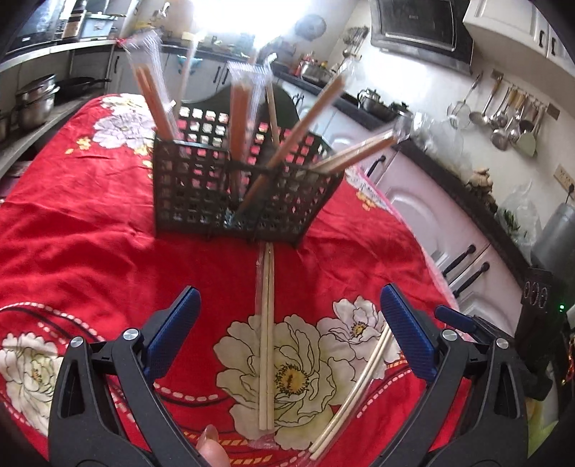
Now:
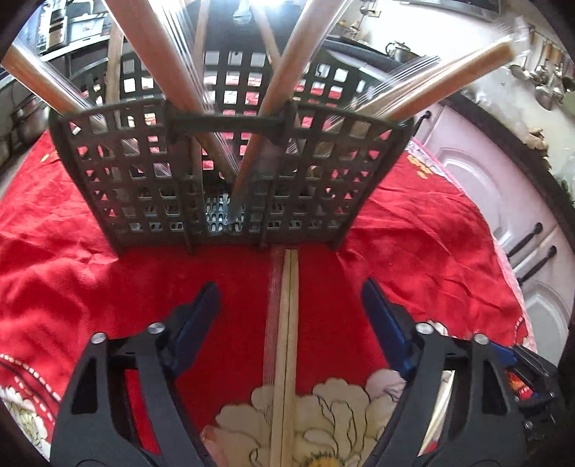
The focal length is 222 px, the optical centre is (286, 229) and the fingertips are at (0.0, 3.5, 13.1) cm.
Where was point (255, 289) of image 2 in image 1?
[248, 264]
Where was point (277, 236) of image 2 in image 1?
[262, 234]
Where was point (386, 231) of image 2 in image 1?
[330, 240]
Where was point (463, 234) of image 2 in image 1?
[393, 249]
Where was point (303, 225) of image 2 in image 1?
[278, 229]
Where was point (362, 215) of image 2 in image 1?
[314, 228]
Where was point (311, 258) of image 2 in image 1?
[281, 250]
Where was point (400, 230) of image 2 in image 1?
[339, 240]
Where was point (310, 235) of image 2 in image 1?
[281, 236]
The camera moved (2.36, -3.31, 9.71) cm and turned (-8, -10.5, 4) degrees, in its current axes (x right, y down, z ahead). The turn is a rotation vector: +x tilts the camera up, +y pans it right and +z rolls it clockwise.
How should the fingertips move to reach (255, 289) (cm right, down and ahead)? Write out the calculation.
Match in image 1: (248, 264)
Lens distortion: small
With the camera's turn undone = (248, 264) rotated by (8, 10.5, -4) degrees = (291, 233)
Disparity in y = 233 − 289 = -56 px
Pixels from centre = 233 − 229 = 4 px
Depth = (focal length × move down − pixels from centre × move ahead) / disparity = (222 × (-3.31) − 4 × 9.71) / (-56) = (-734.82 − 38.84) / (-56) = -773.66 / (-56) = 13.8 cm
Right of the camera ≈ -2.0 cm
Down from the camera ≈ 3.9 cm
Offset = (right, down, depth) − fingertips = (-2.0, 3.9, 13.8) − (0.0, 3.5, 13.1) = (-2.0, 0.4, 0.7) cm
Would closing now pinch that exact spot? maybe
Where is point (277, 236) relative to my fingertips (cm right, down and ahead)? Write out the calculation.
Match in image 1: (262, 234)
Lens distortion: small
With the camera's turn undone = (262, 234) rotated by (8, 10.5, -4) degrees = (302, 203)
Disparity in y = 203 − 236 = -33 px
Pixels from centre = 203 − 229 = -26 px
Depth = (focal length × move down − pixels from centre × move ahead) / disparity = (222 × (-3.31) − (-26) × 9.71) / (-33) = (-734.82 − (-252.46)) / (-33) = -482.36 / (-33) = 14.6 cm
Right of the camera = (x − centre x) × depth / focal length = (277 − 286) × 14.6 / 222 = -0.6 cm
Down from the camera = (y − centre y) × depth / focal length = (236 − 229) × 14.6 / 222 = 0.5 cm
Offset = (right, down, depth) − fingertips = (-0.6, 0.5, 14.6) − (0.0, 3.5, 13.1) = (-0.6, -3.0, 1.5) cm
Would closing now pinch that exact spot? no
